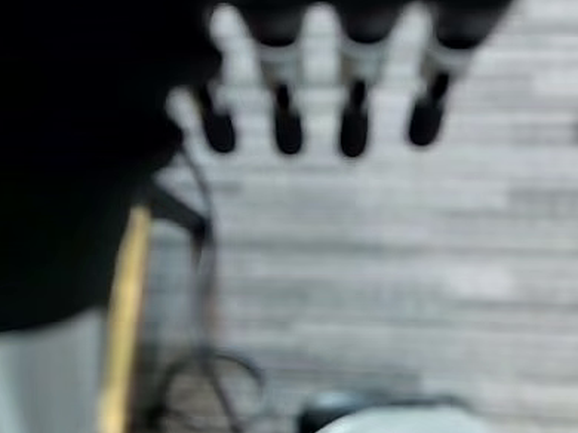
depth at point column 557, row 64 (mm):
573
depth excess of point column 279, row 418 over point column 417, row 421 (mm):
147
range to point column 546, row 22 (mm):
590
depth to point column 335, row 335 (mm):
540
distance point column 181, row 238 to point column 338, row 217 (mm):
200
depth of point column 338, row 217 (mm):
576
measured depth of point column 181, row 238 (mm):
605
